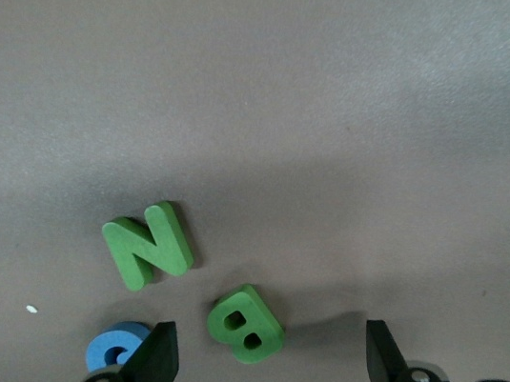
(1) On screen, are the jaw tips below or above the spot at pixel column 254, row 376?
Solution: Above
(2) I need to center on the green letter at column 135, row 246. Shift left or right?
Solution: Left
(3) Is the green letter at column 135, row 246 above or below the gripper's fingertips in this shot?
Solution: Above
